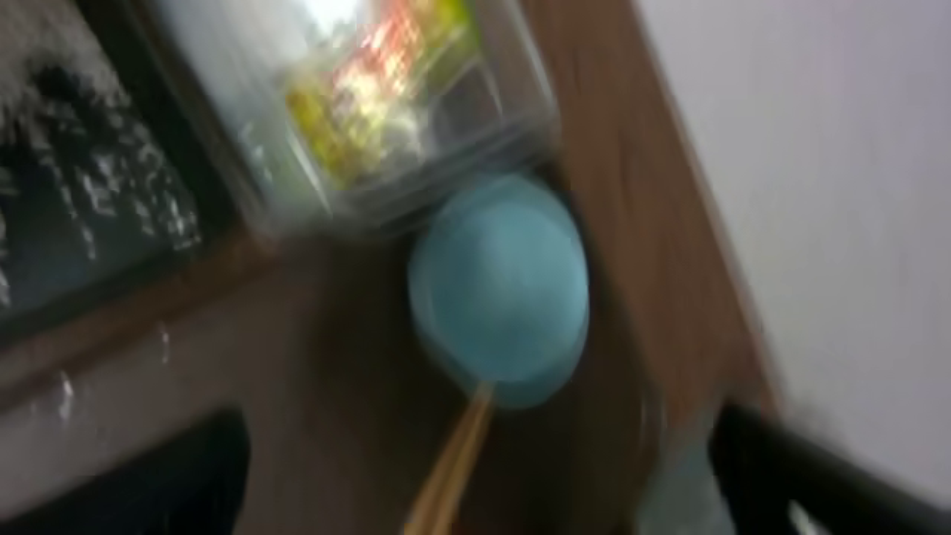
- the light-blue bowl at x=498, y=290 L/R of the jaws: Right.
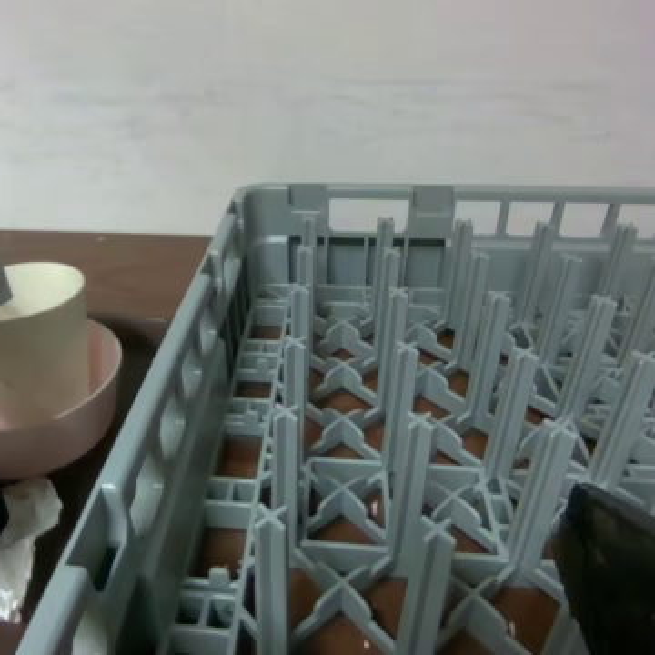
- the cream cup at x=30, y=328 L/R of the jaws: Left.
